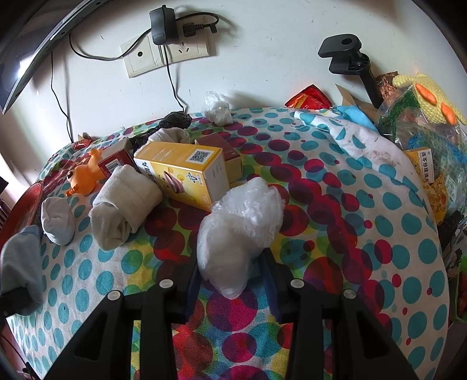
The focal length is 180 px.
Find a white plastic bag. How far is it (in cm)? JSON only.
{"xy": [244, 223], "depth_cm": 10.2}
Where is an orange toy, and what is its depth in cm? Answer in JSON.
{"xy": [83, 177], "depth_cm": 18.6}
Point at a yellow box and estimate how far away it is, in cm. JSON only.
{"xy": [190, 174], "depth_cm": 13.1}
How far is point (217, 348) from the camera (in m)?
0.09
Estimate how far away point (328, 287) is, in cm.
10.3
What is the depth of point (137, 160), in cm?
15.2
